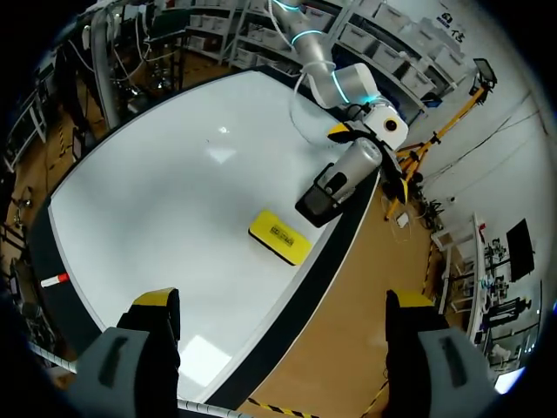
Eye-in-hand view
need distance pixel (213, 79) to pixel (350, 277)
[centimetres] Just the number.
142.9

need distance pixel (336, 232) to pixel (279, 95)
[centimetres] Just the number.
50.3

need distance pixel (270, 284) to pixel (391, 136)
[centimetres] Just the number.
34.8

